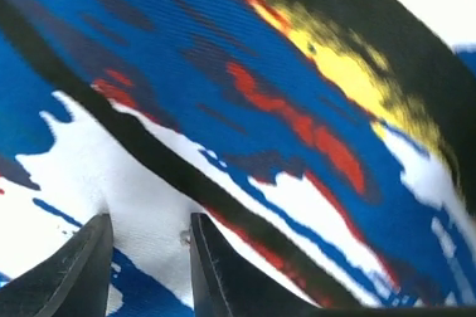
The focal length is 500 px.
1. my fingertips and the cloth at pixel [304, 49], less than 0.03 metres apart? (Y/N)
N.
